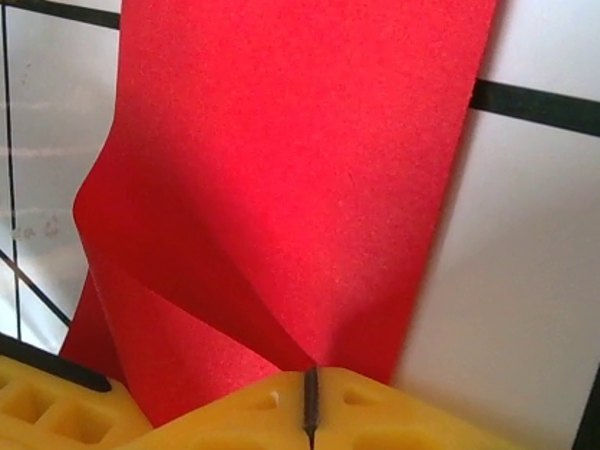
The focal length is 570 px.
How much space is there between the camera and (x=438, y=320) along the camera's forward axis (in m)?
0.086

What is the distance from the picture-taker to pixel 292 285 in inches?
4.19

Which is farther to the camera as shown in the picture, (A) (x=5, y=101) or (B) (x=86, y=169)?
(A) (x=5, y=101)

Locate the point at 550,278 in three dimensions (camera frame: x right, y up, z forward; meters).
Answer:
(0.032, -0.007, 0.073)

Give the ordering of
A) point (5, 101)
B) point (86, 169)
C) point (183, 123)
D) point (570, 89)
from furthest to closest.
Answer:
1. point (5, 101)
2. point (86, 169)
3. point (183, 123)
4. point (570, 89)

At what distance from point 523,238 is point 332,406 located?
34 millimetres

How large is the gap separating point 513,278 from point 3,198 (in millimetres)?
201

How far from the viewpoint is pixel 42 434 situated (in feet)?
0.355

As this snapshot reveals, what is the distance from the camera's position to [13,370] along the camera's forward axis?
12.2cm

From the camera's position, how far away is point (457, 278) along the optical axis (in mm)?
83

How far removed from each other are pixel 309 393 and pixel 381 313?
1.9cm

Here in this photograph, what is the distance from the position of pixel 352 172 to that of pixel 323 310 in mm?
26

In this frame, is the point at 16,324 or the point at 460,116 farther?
the point at 16,324

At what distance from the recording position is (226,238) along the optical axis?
0.118 m

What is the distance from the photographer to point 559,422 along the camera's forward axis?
0.076 meters

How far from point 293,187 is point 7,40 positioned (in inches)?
5.55

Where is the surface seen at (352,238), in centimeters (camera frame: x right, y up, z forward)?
(0.9, -0.2, 9.4)

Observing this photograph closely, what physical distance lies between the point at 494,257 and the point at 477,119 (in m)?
0.019

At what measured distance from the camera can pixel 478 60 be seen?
73 millimetres

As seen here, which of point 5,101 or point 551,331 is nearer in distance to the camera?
point 551,331

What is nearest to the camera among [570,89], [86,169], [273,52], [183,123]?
[570,89]

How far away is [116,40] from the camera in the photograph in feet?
0.449

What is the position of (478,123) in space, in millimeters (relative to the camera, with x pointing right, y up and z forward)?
(24, 14, 75)
